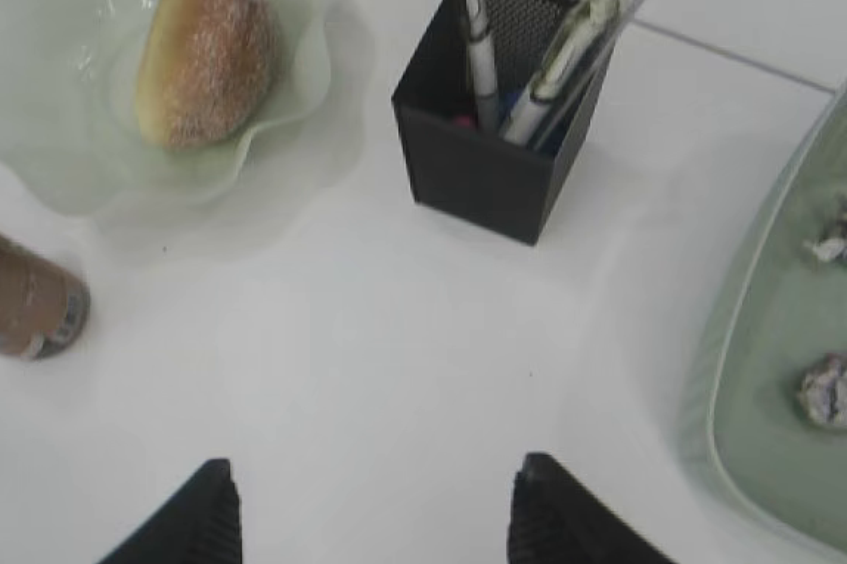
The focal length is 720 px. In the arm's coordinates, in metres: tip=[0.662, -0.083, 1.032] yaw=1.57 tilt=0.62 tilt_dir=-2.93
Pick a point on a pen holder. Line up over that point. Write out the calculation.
Pen holder: at (495, 183)
Spot straight below the gripper: (434, 463)
Error right in the image: about 0.032 m
Error up in the image: about 0.124 m
Image right, in the arm's axes = (cos(yaw), sin(yaw)) = (cos(1.57), sin(1.57)) = (0.001, 1.000)
Image up, in the arm's axes = (-sin(yaw), cos(yaw)) = (-1.000, 0.001)
Move = error right * image right + error up * image up = 0.032 * (0.001, 1.000) + 0.124 * (-1.000, 0.001) = (-0.124, 0.032) m
Goal = tip + move = (0.662, -0.083) + (-0.124, 0.032) = (0.538, -0.051) m
Length of the move = sqrt((-0.124)^2 + 0.032^2) = 0.128 m
Already lined up (within 0.02 m)? 0.128 >= 0.02, so no
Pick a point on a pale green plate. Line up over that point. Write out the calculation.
Pale green plate: at (45, 68)
Spot straight below the gripper: (434, 463)
Error right in the image: about -0.225 m
Error up in the image: about 0.231 m
Image right, in the arm's axes = (cos(yaw), sin(yaw)) = (cos(1.57), sin(1.57)) = (0.001, 1.000)
Image up, in the arm's axes = (-sin(yaw), cos(yaw)) = (-1.000, 0.001)
Move = error right * image right + error up * image up = -0.225 * (0.001, 1.000) + 0.231 * (-1.000, 0.001) = (-0.231, -0.225) m
Goal = tip + move = (0.662, -0.083) + (-0.231, -0.225) = (0.431, -0.308) m
Length of the move = sqrt((-0.231)^2 + (-0.225)^2) = 0.322 m
Already lined up (within 0.02 m)? 0.322 >= 0.02, so no
